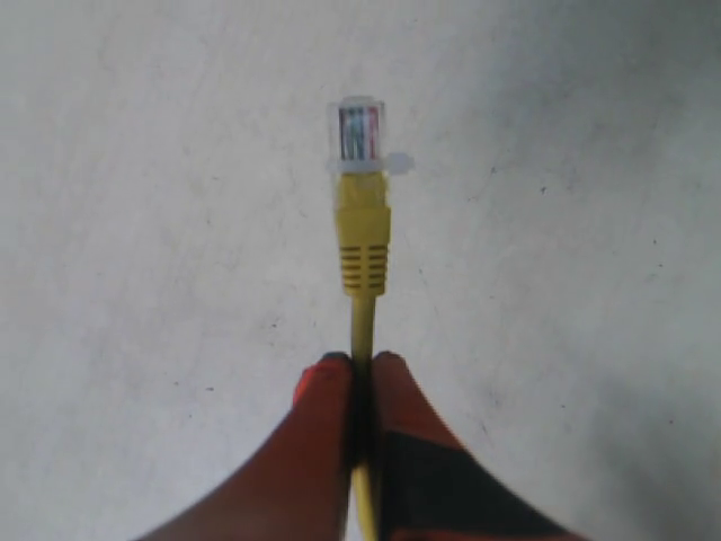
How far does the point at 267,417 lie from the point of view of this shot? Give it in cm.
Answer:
22.0
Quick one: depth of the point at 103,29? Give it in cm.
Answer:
22.2
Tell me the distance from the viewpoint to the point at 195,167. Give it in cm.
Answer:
21.9
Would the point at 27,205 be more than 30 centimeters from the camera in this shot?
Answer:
No
